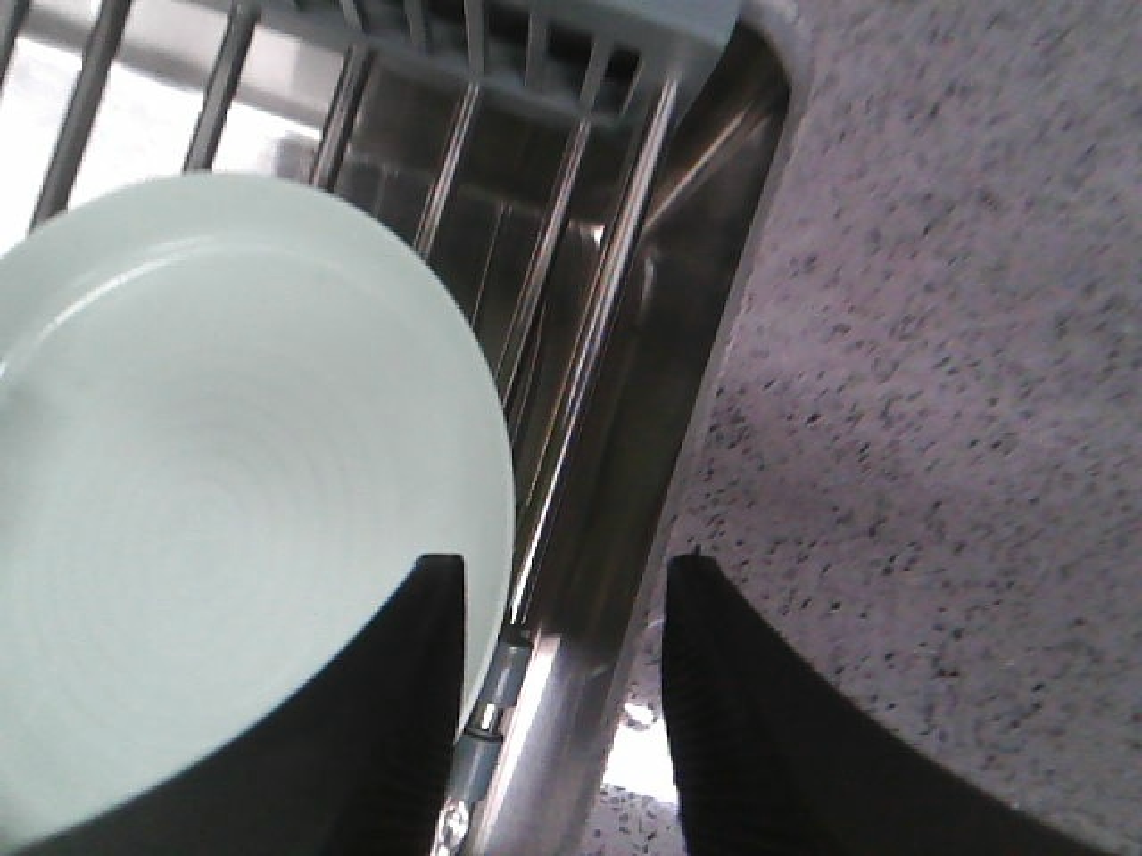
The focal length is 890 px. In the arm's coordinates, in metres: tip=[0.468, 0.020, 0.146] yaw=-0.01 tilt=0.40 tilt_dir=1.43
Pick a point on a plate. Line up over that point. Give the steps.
Plate: pixel (252, 419)
Spot straight below the gripper: (544, 533)
Gap right in the picture ≈ -0.075 m
Gap up in the picture ≈ 0.026 m
Picture right, in the arm's axes = (cos(yaw), sin(yaw)) = (cos(-0.01), sin(-0.01)) = (1.000, -0.010)
Picture up, in the arm's axes = (-sin(yaw), cos(yaw)) = (0.010, 1.000)
Move = gap right * picture right + gap up * picture up = -0.075 * (1.000, -0.010) + 0.026 * (0.010, 1.000) = (-0.075, 0.027) m
New position = tip + move = (0.468, 0.020) + (-0.075, 0.027) = (0.393, 0.047) m
Length of the move = sqrt((-0.075)^2 + 0.027^2) = 0.080 m
Already lined up (within 0.02 m)? 0.080 >= 0.02, so no
